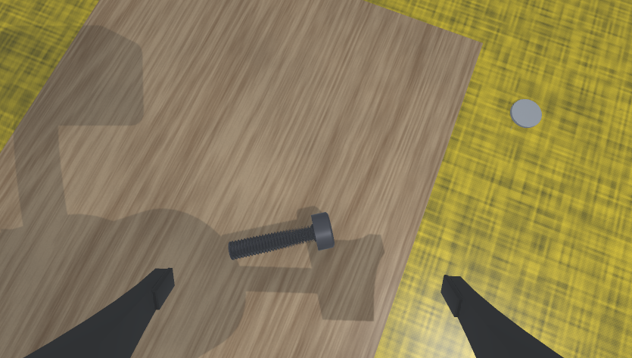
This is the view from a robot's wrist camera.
Measure how far the coin at (525, 113) and the point at (253, 351) are from each other.
Options: 5.3 cm | 10.4 cm | 20.5 cm
Answer: 20.5 cm
What's the range from the camera to the bolt at (286, 238)?
Options: 17.1 cm | 9.7 cm
Answer: 17.1 cm
Work out which of the coin at (525, 113) and the point at (253, 351) is closer to the camera.
Options: the point at (253, 351) | the coin at (525, 113)
Answer: the point at (253, 351)
Guess how far the point at (554, 45) is from the lens.
Options: 21.2 cm | 14.1 cm | 48.3 cm | 32.0 cm
Answer: 21.2 cm
How long would a straight line from the bolt at (286, 238) to the point at (147, 199) be?
Options: 18.5 cm | 40.5 cm | 8.4 cm | 3.8 cm
Answer: 8.4 cm
Please give distance of the point at (297, 332) from the point at (283, 323).
Options: 1.9 cm | 0.9 cm
Answer: 0.9 cm
Work out how far the point at (283, 323) is from the camera's viewpoint.
Options: 6.0 cm | 17.5 cm | 3.5 cm | 10.2 cm
Answer: 17.5 cm
Work out how far the point at (91, 135) is from the camera's viewpoint.
Options: 19.6 cm | 11.2 cm
Answer: 19.6 cm
